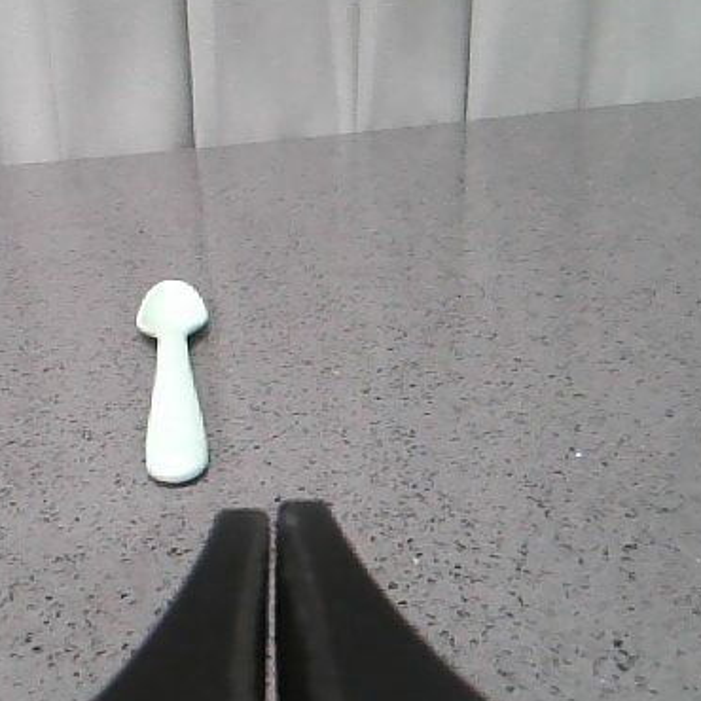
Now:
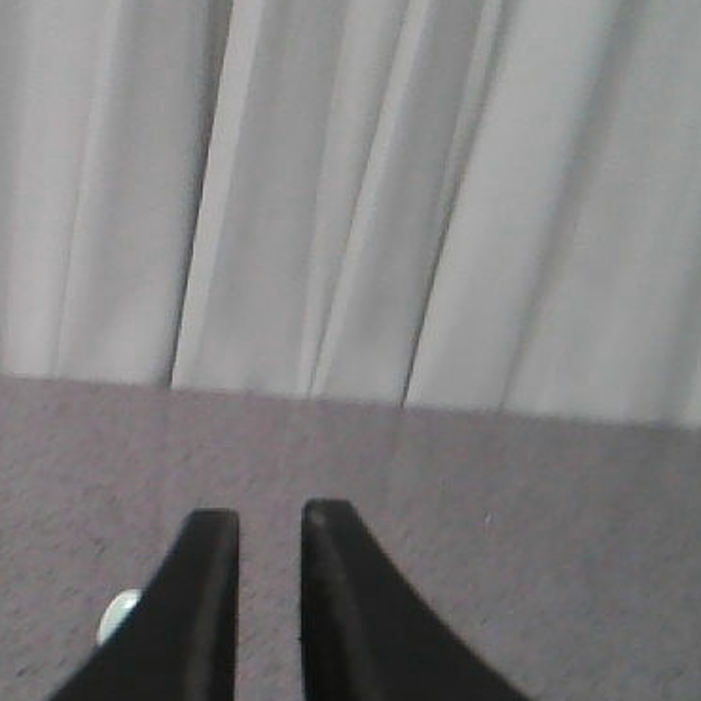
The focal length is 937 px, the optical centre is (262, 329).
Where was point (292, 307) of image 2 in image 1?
[314, 26]
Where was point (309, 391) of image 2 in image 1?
[354, 123]
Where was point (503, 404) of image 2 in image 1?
[581, 96]
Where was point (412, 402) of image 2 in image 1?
[475, 114]
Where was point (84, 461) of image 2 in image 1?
[106, 210]
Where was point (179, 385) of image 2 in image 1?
[204, 144]
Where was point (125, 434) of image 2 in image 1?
[151, 185]
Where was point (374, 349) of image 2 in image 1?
[418, 58]
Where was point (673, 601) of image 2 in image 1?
out of view
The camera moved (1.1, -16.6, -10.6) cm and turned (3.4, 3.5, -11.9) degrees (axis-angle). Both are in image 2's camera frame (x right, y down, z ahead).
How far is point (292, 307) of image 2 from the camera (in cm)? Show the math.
Match in image 1: (314, 26)
Lens distortion: small
Corrected for the turn = (314, 26) rotated by (-3.4, -3.5, 11.9) degrees = (311, 98)
Shift in y = 98 - 307 = -209 px
Pixels from centre = 98 - 329 = -231 px
Depth = (focal length · move down - pixels from centre · move ahead) / shift = (937 · (-16.6) - (-231) · (-10.6)) / (-209) = (-15554.2 - 2448.6) / (-209) = -18002.8 / (-209) = 86.1 cm
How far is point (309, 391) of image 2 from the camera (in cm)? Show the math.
Match in image 1: (354, 123)
Lens distortion: small
Corrected for the turn = (354, 123) rotated by (-3.4, -3.5, 11.9) degrees = (330, 198)
Shift in y = 198 - 391 = -193 px
Pixels from centre = 198 - 329 = -131 px
Depth = (focal length · move down - pixels from centre · move ahead) / shift = (937 · (-16.6) - (-131) · (-10.6)) / (-193) = (-15554.2 - 1388.6) / (-193) = -16942.8 / (-193) = 87.8 cm
